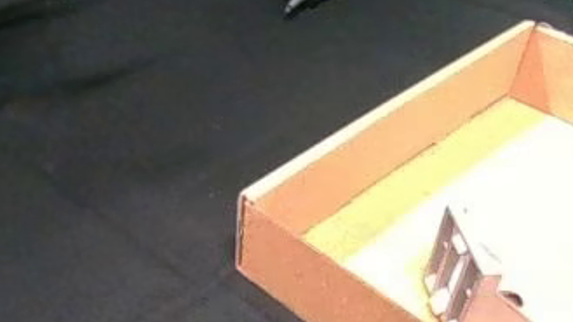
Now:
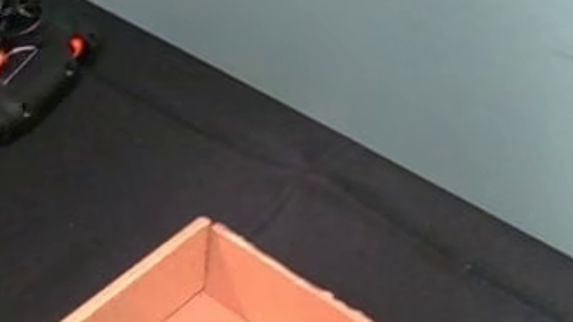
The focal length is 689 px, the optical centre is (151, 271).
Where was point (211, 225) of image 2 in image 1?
[535, 25]
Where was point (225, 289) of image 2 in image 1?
[533, 89]
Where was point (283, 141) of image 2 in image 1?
[546, 11]
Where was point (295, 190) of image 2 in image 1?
hidden
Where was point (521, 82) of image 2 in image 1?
out of view
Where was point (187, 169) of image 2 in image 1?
[468, 26]
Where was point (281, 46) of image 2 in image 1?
out of view
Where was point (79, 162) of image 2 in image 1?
[376, 19]
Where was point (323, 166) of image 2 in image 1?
out of view
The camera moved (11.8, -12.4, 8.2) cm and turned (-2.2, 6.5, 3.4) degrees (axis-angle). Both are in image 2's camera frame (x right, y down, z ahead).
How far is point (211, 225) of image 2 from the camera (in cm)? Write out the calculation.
Match in image 1: (535, 25)
Lens distortion: small
Corrected for the turn = (535, 25) rotated by (2.2, -6.5, -3.4) degrees = (428, -11)
Disparity in y = -11 - 225 = -236 px
Pixels from centre = -11 - 271 = -282 px
Depth = (focal length * move down - pixels from centre * move ahead) / disparity = (689 * (-12.4) - (-282) * 8.2) / (-236) = (-8543.6 - (-2312.4)) / (-236) = -6231.2 / (-236) = 26.4 cm
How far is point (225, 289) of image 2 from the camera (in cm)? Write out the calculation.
Match in image 1: (533, 89)
Lens distortion: small
Corrected for the turn = (533, 89) rotated by (2.2, -6.5, -3.4) degrees = (429, 52)
Disparity in y = 52 - 289 = -237 px
Pixels from centre = 52 - 271 = -219 px
Depth = (focal length * move down - pixels from centre * move ahead) / disparity = (689 * (-12.4) - (-219) * 8.2) / (-237) = (-8543.6 - (-1795.8)) / (-237) = -6747.8 / (-237) = 28.5 cm
